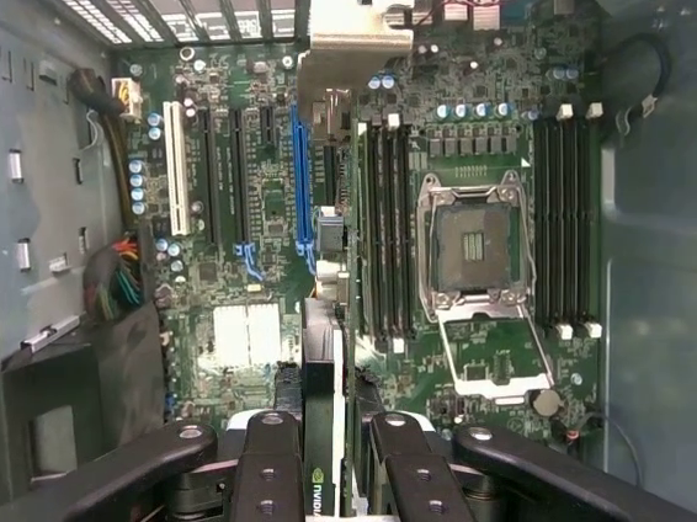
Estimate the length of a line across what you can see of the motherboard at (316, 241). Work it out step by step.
Real size ≈ 30.3 cm
Endpoints: (154, 258), (595, 212)
Size in the image = √((595 − 154)² + (258 − 212)²) = 443 px
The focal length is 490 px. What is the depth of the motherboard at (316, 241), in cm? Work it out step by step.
Depth = focal length × real size ÷ size in the image = 490 × 30.3 ÷ 443 = 33.5 cm
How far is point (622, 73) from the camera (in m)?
0.304
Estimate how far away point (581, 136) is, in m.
0.326
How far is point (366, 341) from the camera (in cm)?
33.3
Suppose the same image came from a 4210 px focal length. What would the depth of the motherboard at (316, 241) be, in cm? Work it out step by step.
Depth = focal length × real size ÷ size in the image = 4210 × 30.3 ÷ 443 = 288.0 cm
